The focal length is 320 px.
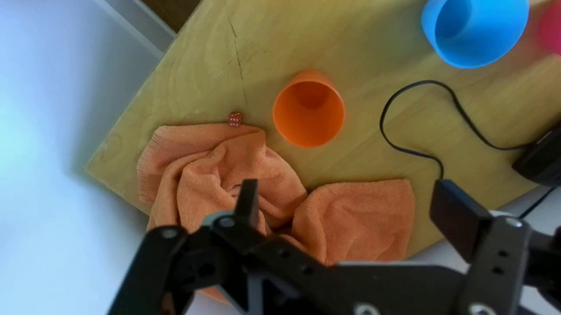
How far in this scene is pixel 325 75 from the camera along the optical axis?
0.402 meters

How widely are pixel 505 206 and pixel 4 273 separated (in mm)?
690

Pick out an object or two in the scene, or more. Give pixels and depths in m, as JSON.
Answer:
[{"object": "orange cup", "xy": [309, 111], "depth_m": 0.422}, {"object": "towel", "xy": [281, 183], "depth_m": 0.457}]

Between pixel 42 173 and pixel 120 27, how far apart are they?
0.601m

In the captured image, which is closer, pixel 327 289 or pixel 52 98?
pixel 327 289

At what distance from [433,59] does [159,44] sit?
0.952 metres

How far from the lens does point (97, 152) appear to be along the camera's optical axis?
1.647ft

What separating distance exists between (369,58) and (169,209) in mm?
330

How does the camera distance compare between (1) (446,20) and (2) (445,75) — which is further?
(2) (445,75)

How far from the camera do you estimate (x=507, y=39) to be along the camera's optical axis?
0.290m

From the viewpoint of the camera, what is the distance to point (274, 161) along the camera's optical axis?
0.439m

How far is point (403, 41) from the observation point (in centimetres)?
37.1

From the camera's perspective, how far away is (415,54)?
14.83 inches

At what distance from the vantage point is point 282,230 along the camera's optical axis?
497 mm

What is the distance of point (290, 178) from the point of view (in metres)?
0.459

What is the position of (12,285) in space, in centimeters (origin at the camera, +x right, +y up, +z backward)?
(-35.1, -16.5, -41.8)

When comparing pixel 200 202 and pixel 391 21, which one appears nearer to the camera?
pixel 391 21

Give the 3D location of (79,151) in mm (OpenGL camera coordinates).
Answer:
(-384, 14, -606)
